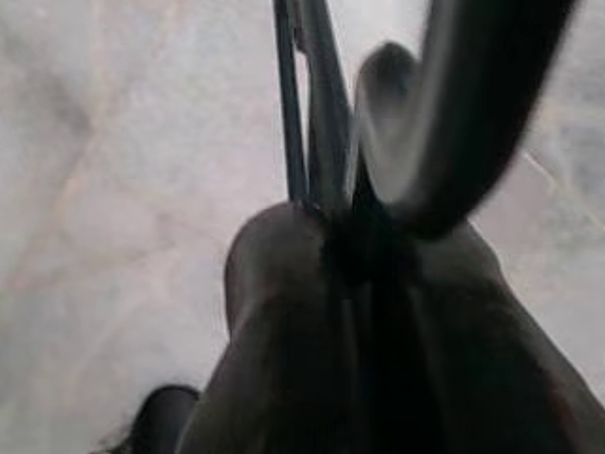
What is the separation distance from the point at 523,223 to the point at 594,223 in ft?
0.206

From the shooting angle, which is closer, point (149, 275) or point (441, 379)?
point (441, 379)

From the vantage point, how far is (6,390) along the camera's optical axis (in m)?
0.608

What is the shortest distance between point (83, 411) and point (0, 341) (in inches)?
3.58

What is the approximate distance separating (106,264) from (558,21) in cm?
59.9

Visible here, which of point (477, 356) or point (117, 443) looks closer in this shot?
point (477, 356)

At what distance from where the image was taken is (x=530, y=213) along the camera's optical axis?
2.193 ft

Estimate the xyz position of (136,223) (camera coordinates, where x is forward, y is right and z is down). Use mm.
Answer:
(632, -140, -3)

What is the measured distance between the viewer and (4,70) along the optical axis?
25.33 inches

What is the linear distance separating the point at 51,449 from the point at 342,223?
23.28 inches

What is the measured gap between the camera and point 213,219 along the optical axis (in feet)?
2.090

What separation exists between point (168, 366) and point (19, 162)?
0.215 meters

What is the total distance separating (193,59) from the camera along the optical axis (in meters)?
0.655

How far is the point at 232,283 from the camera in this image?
81 millimetres

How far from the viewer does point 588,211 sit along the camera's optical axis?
675 millimetres

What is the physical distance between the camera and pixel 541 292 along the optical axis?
26.02 inches

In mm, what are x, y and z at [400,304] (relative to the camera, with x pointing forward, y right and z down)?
(71, 9, 7)

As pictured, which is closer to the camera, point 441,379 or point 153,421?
point 441,379

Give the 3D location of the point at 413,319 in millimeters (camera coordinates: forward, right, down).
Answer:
(69, 10, 8)

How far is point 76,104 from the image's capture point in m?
0.643

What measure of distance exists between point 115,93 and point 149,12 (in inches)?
3.05
